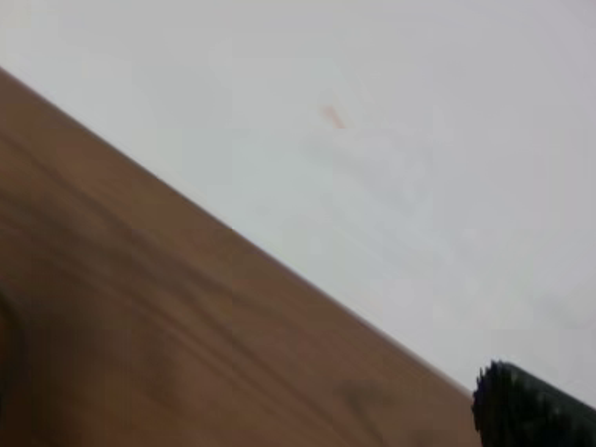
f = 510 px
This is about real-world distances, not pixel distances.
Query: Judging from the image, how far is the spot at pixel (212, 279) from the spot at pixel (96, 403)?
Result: 0.163 metres
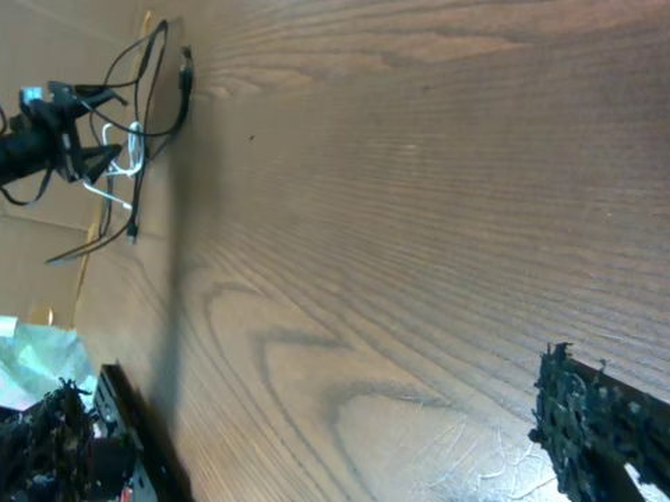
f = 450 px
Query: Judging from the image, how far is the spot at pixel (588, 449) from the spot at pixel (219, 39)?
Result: 0.580 metres
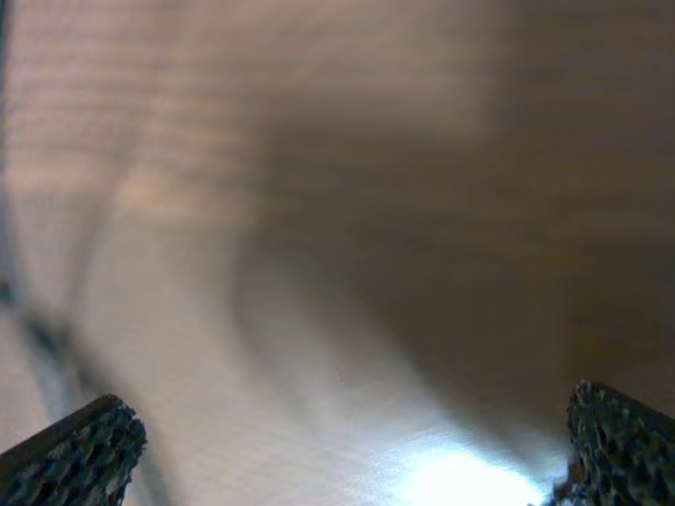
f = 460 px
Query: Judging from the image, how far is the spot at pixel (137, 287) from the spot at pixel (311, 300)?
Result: 0.062 metres
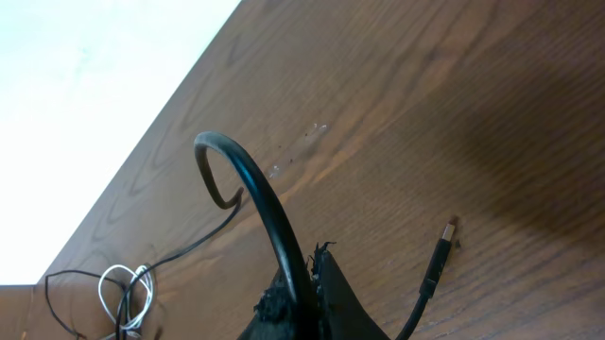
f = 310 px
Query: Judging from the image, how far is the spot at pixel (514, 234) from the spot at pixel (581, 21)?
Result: 0.127 metres
